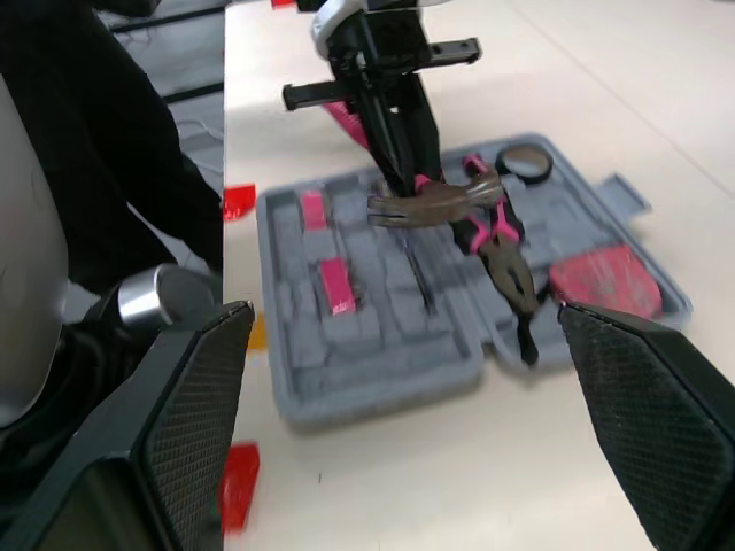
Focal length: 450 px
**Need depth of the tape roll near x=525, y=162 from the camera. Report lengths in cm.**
Approx. 35.8 cm.

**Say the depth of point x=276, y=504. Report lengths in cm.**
Approx. 22.4 cm.

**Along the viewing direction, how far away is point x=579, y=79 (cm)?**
Approx. 46.5 cm.

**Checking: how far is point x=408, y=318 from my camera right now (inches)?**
Approx. 10.7 in.

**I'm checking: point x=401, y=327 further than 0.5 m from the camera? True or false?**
False.

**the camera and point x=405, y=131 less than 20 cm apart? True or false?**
False.

